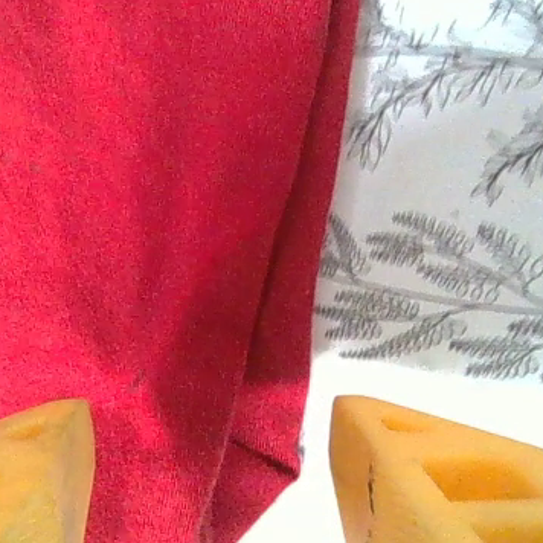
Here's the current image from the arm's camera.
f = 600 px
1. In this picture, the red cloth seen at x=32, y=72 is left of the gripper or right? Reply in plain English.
For the red cloth seen at x=32, y=72, it's left.
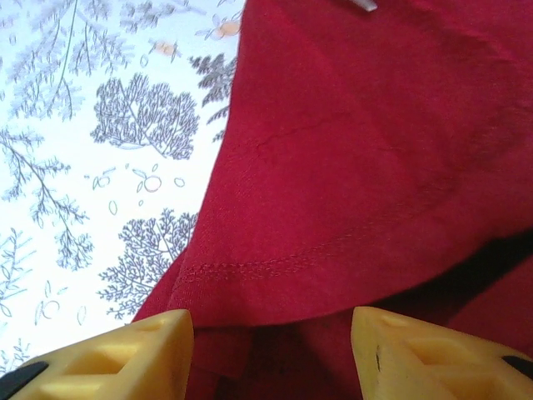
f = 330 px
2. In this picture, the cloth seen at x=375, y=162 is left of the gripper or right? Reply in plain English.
For the cloth seen at x=375, y=162, it's right.
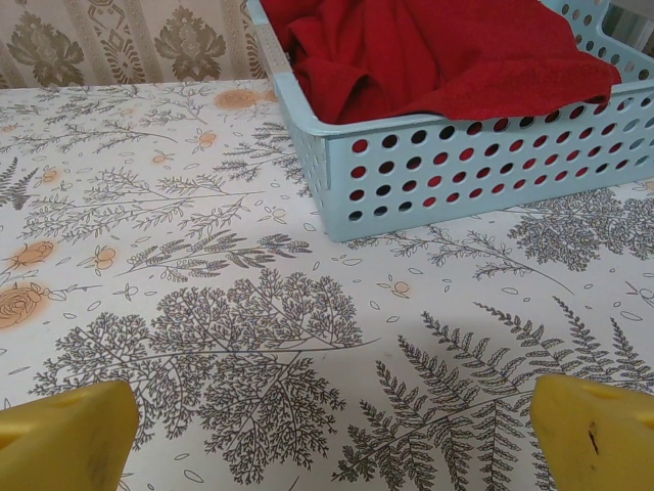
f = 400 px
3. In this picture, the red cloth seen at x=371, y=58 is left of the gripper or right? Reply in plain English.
For the red cloth seen at x=371, y=58, it's right.
